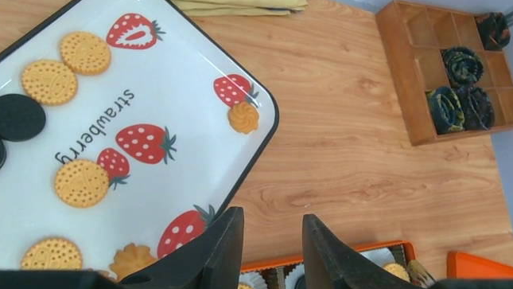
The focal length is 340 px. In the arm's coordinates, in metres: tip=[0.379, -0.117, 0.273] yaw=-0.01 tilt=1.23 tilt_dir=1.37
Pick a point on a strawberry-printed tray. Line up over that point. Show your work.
Strawberry-printed tray: at (141, 123)
Going straight down, the gripper lands at: (158, 254)
Gap right in the picture ≈ -0.036 m
Gap up in the picture ≈ 0.143 m
Picture right, in the arm's axes = (cos(yaw), sin(yaw)) = (cos(-0.01), sin(-0.01)) = (1.000, -0.010)
Picture up, in the arm's axes = (-sin(yaw), cos(yaw)) = (0.010, 1.000)
Move = gap right * picture right + gap up * picture up = -0.036 * (1.000, -0.010) + 0.143 * (0.010, 1.000) = (-0.035, 0.143) m
New position = tip + move = (0.379, -0.117) + (-0.035, 0.143) = (0.344, 0.026) m
Distance to move = sqrt((-0.035)^2 + 0.143^2) = 0.147 m
Lined up before the move (within 0.02 m)? 0.147 >= 0.02, so no
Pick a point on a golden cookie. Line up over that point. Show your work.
Golden cookie: at (47, 79)
Going straight down, the gripper lands at: (158, 254)
Gap right in the picture ≈ -0.132 m
Gap up in the picture ≈ 0.163 m
Picture right, in the arm's axes = (cos(yaw), sin(yaw)) = (cos(-0.01), sin(-0.01)) = (1.000, -0.010)
Picture up, in the arm's axes = (-sin(yaw), cos(yaw)) = (0.010, 1.000)
Move = gap right * picture right + gap up * picture up = -0.132 * (1.000, -0.010) + 0.163 * (0.010, 1.000) = (-0.130, 0.164) m
New position = tip + move = (0.379, -0.117) + (-0.130, 0.164) = (0.249, 0.047) m
Distance to move = sqrt((-0.130)^2 + 0.164^2) = 0.209 m
Lined up before the move (within 0.02 m)? 0.209 >= 0.02, so no
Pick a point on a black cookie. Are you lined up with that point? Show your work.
Black cookie: at (14, 114)
Going straight down, the gripper lands at: (158, 254)
Gap right in the picture ≈ -0.150 m
Gap up in the picture ≈ 0.120 m
Picture right, in the arm's axes = (cos(yaw), sin(yaw)) = (cos(-0.01), sin(-0.01)) = (1.000, -0.010)
Picture up, in the arm's axes = (-sin(yaw), cos(yaw)) = (0.010, 1.000)
Move = gap right * picture right + gap up * picture up = -0.150 * (1.000, -0.010) + 0.120 * (0.010, 1.000) = (-0.149, 0.121) m
New position = tip + move = (0.379, -0.117) + (-0.149, 0.121) = (0.230, 0.004) m
Distance to move = sqrt((-0.149)^2 + 0.121^2) = 0.192 m
Lined up (within 0.02 m)? 0.192 >= 0.02, so no
